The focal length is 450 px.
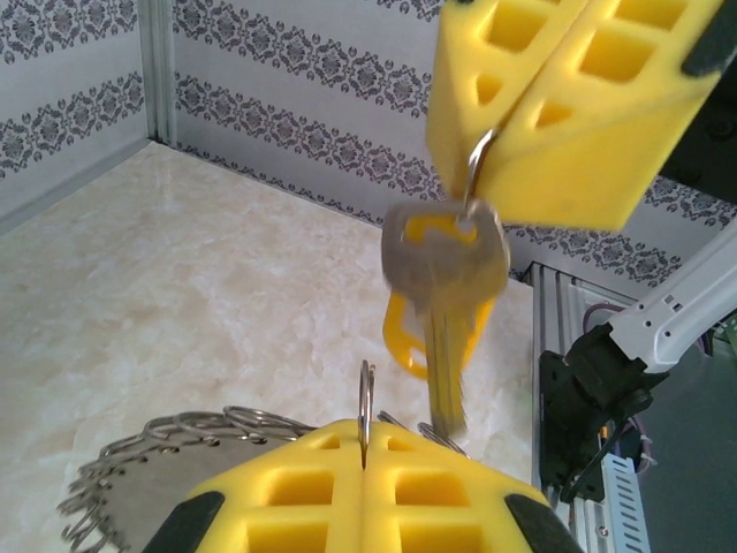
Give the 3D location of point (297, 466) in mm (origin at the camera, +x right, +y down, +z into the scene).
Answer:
(-10, 30, 73)

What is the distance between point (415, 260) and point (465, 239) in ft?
0.037

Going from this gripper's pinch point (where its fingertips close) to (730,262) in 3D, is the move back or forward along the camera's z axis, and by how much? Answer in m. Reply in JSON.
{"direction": "forward", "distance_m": 0.295}

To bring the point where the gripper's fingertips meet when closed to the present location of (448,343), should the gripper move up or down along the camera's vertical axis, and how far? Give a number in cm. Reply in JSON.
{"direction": "up", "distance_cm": 2.1}

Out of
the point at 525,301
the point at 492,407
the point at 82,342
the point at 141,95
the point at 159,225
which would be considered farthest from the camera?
the point at 141,95

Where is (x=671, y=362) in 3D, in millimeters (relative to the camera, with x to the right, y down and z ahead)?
(304, 80, 438)

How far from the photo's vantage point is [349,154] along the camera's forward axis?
30.87 inches

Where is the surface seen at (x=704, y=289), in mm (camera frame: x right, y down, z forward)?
(309, 9, 403)

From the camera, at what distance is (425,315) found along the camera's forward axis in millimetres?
95

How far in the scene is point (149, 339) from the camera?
1.675 feet

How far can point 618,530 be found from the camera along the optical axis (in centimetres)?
47.4

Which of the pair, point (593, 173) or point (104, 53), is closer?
point (593, 173)

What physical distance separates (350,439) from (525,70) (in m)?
0.073

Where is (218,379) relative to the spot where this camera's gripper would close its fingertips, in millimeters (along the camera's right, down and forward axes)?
(-157, 74, 401)

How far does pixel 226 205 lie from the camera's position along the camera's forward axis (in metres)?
0.718

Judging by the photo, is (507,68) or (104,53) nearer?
(507,68)

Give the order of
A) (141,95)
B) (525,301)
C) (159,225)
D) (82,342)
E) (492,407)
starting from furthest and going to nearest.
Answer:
1. (141,95)
2. (525,301)
3. (159,225)
4. (492,407)
5. (82,342)

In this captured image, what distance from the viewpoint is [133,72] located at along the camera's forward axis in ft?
2.438

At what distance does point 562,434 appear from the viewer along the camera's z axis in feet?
1.745

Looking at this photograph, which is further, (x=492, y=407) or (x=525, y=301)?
(x=525, y=301)

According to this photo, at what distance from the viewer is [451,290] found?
0.298 ft

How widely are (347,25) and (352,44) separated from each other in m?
0.026

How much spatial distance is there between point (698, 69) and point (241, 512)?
0.317 feet

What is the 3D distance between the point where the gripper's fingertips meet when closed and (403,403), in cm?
45.1

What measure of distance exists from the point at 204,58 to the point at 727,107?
2.630ft

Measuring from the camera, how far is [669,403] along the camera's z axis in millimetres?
625

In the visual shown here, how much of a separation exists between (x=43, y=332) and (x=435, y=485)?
0.545 m
